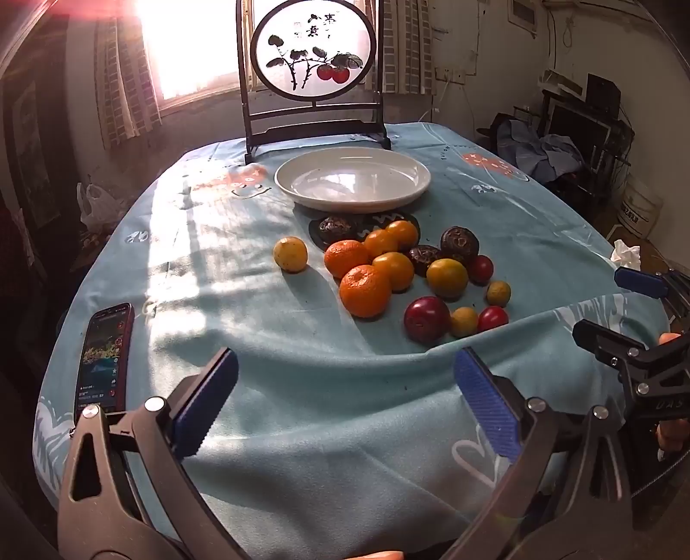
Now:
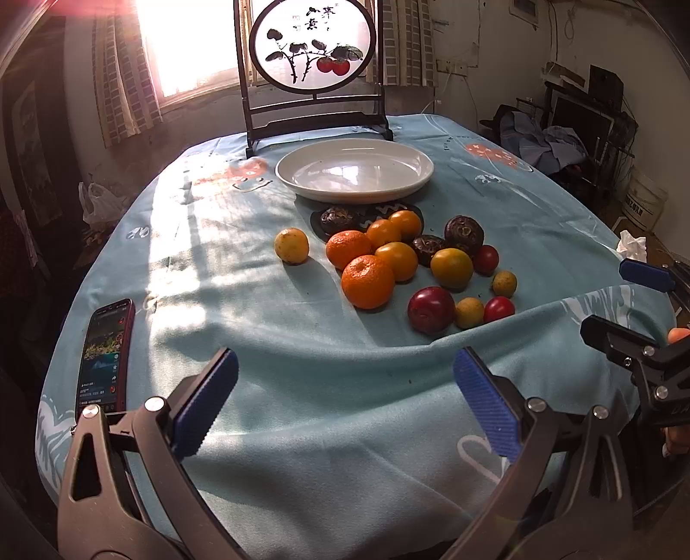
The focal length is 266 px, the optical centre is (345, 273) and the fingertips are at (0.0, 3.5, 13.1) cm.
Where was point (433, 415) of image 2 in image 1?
[428, 420]
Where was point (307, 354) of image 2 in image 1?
[306, 361]
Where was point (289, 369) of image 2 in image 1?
[288, 375]
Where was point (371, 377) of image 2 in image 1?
[368, 383]
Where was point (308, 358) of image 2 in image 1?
[307, 364]
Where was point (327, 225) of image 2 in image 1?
[325, 234]
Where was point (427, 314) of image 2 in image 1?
[423, 323]
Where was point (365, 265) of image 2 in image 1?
[363, 275]
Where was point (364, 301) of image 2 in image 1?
[361, 310]
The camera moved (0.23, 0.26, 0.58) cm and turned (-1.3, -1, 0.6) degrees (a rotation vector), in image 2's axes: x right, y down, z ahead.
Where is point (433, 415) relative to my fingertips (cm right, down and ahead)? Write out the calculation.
Same point in image 1: (428, 420)
Lens distortion: too large to triangulate
Depth by eye ~ 14.2 cm
Right of the camera ~ 5.5 cm
Down from the camera ~ 8.8 cm
From the fingertips = (right, down, depth) - fingertips = (5.5, 8.8, 14.2) - (0.0, 3.5, 13.1) = (5.5, 5.3, 1.1) cm
Would the fingertips close on that exact spot? no
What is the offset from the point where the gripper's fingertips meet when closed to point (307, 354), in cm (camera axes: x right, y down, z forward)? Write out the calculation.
Same point in image 1: (306, 361)
Lens distortion: small
Without the rotation = (306, 361) rotated by (1.3, 1, -0.6) degrees = (312, 355)
Shift in x = 312 - 307 = 5 px, too small to triangulate
Depth by eye ~ 19.2 cm
Right of the camera ~ -2.8 cm
Down from the camera ~ 6.1 cm
From the fingertips = (right, down, depth) - fingertips = (-2.8, 6.1, 19.2) - (0.0, 3.5, 13.1) = (-2.8, 2.6, 6.1) cm
Would the fingertips close on that exact spot? no
